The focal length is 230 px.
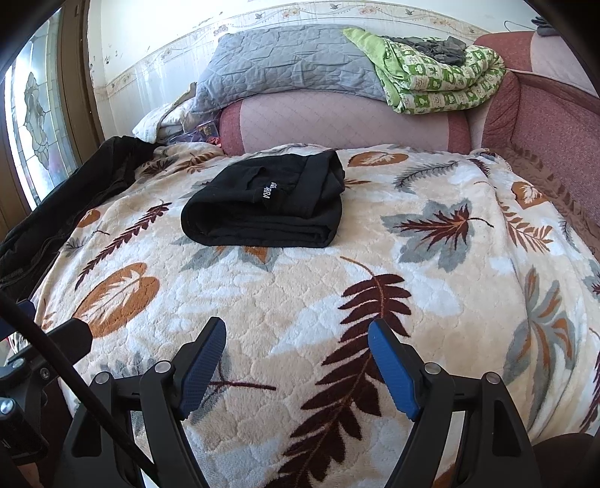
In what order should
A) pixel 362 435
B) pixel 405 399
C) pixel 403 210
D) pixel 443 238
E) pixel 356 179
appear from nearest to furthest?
pixel 405 399 → pixel 362 435 → pixel 443 238 → pixel 403 210 → pixel 356 179

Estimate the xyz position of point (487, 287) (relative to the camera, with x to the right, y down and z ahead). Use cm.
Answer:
(17.4, 2.6, 15.5)

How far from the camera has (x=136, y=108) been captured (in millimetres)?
798

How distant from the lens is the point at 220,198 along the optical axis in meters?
0.232

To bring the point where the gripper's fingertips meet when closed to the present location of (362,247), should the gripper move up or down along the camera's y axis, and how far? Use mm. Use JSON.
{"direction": "up", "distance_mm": 47}

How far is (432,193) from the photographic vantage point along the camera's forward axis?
0.979ft

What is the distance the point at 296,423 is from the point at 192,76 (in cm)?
121.6

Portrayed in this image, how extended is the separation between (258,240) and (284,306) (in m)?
0.095

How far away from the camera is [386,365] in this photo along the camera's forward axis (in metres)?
0.087

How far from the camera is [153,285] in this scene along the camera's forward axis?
0.687 ft

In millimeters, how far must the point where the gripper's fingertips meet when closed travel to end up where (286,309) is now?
48

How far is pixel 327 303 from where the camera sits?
177 mm

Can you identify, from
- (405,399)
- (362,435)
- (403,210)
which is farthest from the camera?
(403,210)

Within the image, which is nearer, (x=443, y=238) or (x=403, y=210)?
(x=443, y=238)

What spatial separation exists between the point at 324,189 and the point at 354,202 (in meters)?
0.050

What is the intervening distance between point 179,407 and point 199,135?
77.0 cm

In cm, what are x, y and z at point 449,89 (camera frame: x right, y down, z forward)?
(39.5, -43.3, 37.1)

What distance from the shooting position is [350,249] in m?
0.227

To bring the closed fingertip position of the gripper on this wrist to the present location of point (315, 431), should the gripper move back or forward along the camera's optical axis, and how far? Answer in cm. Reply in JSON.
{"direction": "back", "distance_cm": 2.6}

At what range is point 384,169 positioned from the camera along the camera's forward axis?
0.383 m

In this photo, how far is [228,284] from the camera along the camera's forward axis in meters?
0.204

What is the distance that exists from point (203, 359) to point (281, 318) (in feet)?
0.298

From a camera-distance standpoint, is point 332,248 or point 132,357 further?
point 332,248

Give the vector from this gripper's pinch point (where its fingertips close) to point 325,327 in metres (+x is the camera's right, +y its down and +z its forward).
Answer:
(0.020, 0.013, 0.029)

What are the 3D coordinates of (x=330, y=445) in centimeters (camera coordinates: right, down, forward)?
(1.9, 10.3, 9.5)

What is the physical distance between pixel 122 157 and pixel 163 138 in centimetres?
17.2
